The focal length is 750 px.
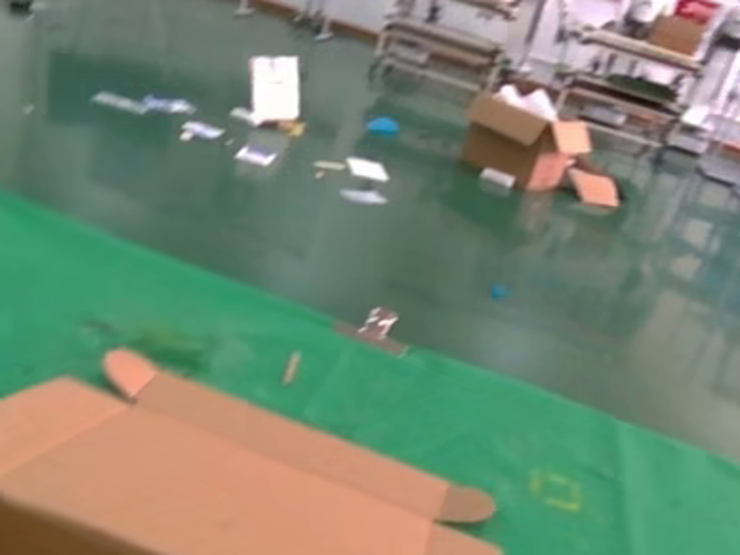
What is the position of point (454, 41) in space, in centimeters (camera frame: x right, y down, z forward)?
(69.7, -193.3, 628.1)

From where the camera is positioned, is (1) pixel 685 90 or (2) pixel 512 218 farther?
(1) pixel 685 90

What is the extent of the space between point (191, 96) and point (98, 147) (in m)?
1.155

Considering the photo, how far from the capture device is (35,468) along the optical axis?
1.297ft

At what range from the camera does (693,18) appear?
20.315 feet

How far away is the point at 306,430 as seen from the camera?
55.8 centimetres

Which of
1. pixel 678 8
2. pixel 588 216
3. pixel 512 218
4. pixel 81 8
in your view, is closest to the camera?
pixel 512 218

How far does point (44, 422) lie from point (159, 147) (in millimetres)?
3107

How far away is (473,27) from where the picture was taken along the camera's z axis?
637.8 cm

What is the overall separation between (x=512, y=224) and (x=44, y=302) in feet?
10.959

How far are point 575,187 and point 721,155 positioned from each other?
262.7 centimetres

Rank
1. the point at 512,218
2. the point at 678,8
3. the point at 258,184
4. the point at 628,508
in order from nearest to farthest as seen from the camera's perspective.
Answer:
1. the point at 628,508
2. the point at 258,184
3. the point at 512,218
4. the point at 678,8

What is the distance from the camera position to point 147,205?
9.246 ft

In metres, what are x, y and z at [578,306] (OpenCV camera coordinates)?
(0.873, 0.122, 3.121)

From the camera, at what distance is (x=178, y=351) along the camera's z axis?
612 mm

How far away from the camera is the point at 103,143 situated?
324.6cm

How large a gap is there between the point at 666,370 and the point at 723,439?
1.284 ft

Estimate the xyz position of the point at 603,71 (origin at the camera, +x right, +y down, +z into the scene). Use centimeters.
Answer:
(193.0, -169.5, 628.4)

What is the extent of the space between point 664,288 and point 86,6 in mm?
4405

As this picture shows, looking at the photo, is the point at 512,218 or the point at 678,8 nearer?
the point at 512,218

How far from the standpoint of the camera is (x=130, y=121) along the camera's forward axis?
3603 millimetres

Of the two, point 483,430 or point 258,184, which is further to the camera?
point 258,184

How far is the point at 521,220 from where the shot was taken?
3.907 metres
